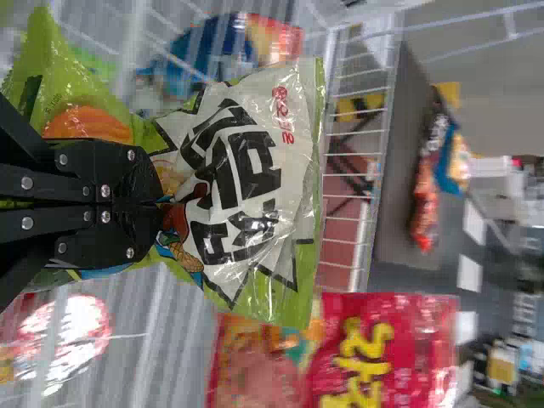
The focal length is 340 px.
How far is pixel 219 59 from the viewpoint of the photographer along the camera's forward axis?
39.3 centimetres

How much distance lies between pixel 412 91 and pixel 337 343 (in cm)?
118.4

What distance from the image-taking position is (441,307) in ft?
0.947

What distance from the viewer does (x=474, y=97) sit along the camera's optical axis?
1.494 meters

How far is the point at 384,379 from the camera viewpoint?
0.879ft

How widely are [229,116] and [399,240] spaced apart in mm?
1119

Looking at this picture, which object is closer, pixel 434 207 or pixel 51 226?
pixel 51 226

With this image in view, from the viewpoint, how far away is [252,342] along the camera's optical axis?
0.997 feet

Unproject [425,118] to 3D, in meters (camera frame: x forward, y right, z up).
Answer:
(1.318, 0.591, 0.331)

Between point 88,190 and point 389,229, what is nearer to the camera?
point 88,190

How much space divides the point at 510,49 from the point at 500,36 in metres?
0.070

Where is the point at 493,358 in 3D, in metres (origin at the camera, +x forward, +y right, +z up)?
(5.508, 3.612, -2.604)

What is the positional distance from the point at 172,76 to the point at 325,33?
0.708 ft

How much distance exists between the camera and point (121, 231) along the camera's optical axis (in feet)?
0.454

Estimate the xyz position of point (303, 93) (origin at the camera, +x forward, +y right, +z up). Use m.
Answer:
(0.181, 0.015, 0.059)

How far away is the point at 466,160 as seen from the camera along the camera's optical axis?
1.385 metres

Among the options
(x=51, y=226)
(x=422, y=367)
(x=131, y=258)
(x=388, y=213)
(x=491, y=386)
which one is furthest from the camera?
(x=491, y=386)

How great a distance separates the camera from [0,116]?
0.094 meters

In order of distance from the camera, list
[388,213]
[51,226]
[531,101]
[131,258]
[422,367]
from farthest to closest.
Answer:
[531,101] > [388,213] > [422,367] > [131,258] > [51,226]

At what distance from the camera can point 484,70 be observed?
1440 mm

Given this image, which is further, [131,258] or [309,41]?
[309,41]

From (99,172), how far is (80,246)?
0.092 feet

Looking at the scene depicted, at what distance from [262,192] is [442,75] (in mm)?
1694
